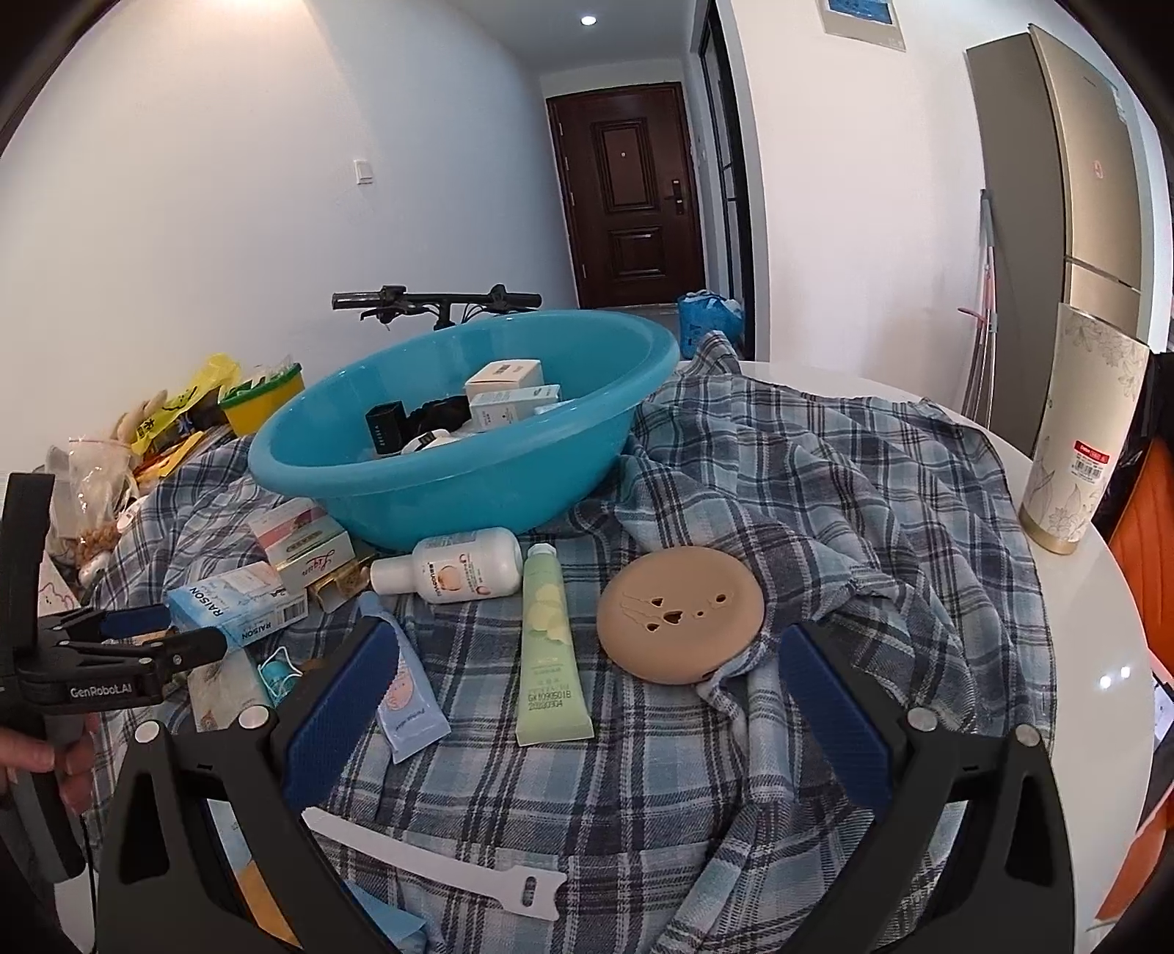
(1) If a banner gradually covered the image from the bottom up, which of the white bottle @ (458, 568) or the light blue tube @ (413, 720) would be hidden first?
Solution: the light blue tube
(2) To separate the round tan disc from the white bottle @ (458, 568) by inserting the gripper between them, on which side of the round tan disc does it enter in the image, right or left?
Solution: left
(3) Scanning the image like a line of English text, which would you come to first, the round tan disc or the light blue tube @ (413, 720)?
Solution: the light blue tube
